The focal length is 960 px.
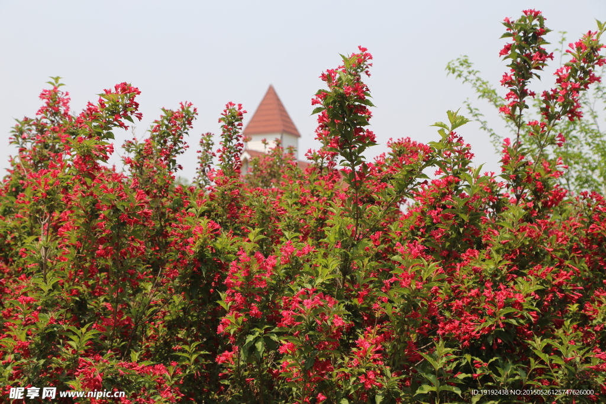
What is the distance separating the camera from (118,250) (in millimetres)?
10141

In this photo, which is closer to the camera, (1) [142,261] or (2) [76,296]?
(2) [76,296]

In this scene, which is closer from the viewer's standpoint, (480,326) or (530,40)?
(480,326)

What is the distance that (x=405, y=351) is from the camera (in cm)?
838

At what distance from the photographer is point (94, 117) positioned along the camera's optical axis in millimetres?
10070

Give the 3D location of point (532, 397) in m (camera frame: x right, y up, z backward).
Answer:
(2.14, -1.83, -8.98)

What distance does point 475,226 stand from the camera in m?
10.4

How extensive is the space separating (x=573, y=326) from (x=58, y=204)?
614 cm

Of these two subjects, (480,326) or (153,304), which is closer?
(480,326)

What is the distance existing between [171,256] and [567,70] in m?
5.16

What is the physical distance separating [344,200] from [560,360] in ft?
9.57

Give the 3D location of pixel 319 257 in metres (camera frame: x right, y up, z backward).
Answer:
(0.15, -0.51, -8.84)

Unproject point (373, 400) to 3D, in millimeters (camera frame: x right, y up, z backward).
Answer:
(611, -1719, -8328)

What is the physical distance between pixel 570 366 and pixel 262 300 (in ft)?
9.25

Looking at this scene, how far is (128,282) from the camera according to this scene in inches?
432

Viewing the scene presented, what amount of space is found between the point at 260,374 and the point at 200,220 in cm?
273

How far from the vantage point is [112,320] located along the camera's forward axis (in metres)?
10.4

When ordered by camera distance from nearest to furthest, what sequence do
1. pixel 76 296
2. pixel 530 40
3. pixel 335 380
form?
1. pixel 335 380
2. pixel 76 296
3. pixel 530 40

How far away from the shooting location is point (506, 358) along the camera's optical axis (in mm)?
8984

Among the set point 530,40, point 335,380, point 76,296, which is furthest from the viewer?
point 530,40

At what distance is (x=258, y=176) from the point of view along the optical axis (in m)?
22.3

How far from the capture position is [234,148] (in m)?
13.6

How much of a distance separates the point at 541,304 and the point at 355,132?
2629 millimetres
